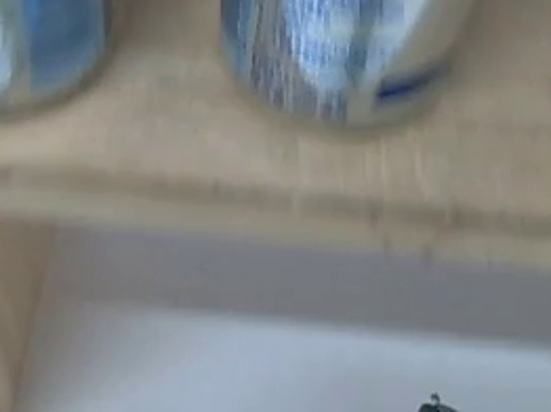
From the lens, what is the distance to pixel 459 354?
0.397 meters

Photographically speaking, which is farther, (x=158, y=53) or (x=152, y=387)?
(x=152, y=387)

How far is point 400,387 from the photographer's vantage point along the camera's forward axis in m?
0.383

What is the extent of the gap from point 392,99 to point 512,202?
3.4cm

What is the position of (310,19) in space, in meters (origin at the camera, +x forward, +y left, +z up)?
(0.165, -0.006, 0.035)

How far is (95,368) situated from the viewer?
0.371m

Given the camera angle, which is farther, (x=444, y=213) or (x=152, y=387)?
(x=152, y=387)

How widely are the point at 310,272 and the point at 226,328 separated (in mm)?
54

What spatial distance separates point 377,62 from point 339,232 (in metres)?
0.035

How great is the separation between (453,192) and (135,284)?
0.808 feet

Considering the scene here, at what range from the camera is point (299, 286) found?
1.340ft

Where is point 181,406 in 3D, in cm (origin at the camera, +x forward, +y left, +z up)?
(36.5, 4.2, -9.1)

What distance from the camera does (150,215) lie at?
177 millimetres

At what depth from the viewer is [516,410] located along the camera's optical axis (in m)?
0.382

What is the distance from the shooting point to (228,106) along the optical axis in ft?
0.615

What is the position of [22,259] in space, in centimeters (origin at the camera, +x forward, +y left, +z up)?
(35.6, 11.2, -2.3)

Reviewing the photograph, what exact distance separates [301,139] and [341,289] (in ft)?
0.769

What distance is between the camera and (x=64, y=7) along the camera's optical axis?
0.544 ft

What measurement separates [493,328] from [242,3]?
0.278 meters

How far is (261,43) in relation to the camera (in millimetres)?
175

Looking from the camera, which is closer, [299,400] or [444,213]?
[444,213]
